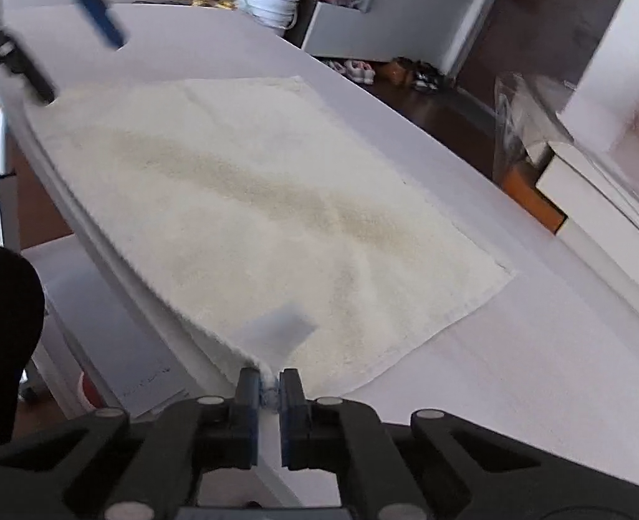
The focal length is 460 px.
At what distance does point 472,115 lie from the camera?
10.099ft

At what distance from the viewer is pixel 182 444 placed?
0.075 meters

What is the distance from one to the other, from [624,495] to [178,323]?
174mm

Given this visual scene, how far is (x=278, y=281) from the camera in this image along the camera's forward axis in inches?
9.10

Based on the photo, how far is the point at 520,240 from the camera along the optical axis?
38.7cm

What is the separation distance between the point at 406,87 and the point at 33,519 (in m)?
3.136

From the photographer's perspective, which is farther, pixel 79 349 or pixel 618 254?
pixel 79 349

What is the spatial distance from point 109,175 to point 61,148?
4.1 centimetres

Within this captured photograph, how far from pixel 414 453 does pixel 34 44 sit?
45.2 cm

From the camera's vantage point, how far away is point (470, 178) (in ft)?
1.445

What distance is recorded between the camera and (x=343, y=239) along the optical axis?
0.278m

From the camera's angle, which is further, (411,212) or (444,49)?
(444,49)

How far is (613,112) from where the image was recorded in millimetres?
1477

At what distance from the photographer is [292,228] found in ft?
0.875

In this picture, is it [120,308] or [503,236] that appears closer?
[503,236]

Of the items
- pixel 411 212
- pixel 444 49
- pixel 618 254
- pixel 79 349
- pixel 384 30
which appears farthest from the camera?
pixel 444 49

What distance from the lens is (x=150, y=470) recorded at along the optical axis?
0.212ft

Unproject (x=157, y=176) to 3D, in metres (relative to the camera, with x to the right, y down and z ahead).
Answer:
(-0.094, -0.050, 0.258)

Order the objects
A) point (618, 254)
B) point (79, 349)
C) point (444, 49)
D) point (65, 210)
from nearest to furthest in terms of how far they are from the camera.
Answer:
1. point (65, 210)
2. point (618, 254)
3. point (79, 349)
4. point (444, 49)

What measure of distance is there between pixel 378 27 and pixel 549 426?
2.687 meters

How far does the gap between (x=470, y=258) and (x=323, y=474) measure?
0.709 feet

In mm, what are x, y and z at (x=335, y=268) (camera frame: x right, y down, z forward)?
(9, 5, 256)

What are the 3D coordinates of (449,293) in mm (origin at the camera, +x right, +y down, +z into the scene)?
(81, 20, 280)
